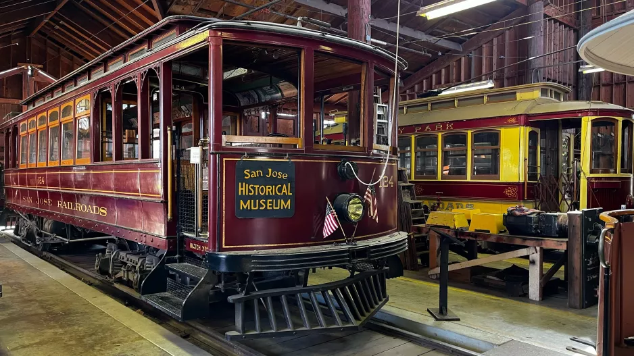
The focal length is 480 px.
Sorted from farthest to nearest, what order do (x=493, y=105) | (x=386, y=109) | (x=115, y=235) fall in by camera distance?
(x=493, y=105) > (x=115, y=235) > (x=386, y=109)

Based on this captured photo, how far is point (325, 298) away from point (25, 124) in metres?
9.00

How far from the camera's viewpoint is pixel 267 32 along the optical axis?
440 centimetres

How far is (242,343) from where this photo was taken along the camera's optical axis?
186 inches

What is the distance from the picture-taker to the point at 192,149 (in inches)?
180

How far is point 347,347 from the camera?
460cm

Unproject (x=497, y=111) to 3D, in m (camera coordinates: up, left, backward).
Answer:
(1.33, -3.62, -9.70)

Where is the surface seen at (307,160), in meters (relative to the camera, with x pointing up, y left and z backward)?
(0.16, 0.09, -4.51)

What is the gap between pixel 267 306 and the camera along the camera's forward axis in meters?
4.23

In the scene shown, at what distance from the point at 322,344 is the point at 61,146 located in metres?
5.65

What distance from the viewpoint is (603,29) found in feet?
8.35

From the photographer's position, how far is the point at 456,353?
4.32 metres

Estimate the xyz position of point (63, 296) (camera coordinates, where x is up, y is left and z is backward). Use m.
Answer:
(-1.50, 3.20, -6.11)

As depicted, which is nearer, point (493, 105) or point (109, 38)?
point (493, 105)

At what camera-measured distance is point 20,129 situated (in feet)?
34.9

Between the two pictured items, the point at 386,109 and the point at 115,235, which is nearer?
the point at 386,109

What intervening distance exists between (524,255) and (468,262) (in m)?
0.81

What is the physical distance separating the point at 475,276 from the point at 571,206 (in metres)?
3.02

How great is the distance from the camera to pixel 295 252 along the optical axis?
14.1 ft

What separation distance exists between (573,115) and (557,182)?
1660mm

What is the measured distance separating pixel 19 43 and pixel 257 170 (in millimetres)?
18911

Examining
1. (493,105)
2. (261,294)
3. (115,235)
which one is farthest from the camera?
(493,105)

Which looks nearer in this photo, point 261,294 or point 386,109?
point 261,294
